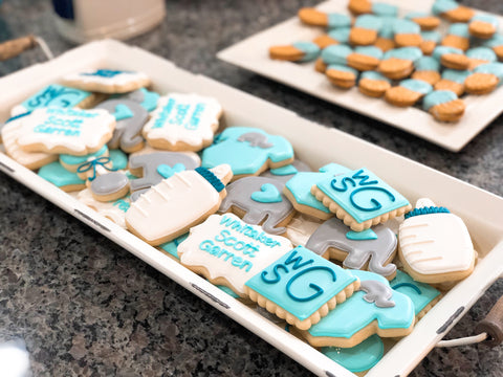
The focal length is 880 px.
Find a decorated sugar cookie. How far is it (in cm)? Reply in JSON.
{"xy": [365, 315], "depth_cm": 62.4}
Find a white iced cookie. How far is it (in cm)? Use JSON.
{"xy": [231, 250], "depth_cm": 67.4}
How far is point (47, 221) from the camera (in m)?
0.772
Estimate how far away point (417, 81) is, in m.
0.891
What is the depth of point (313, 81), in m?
0.915
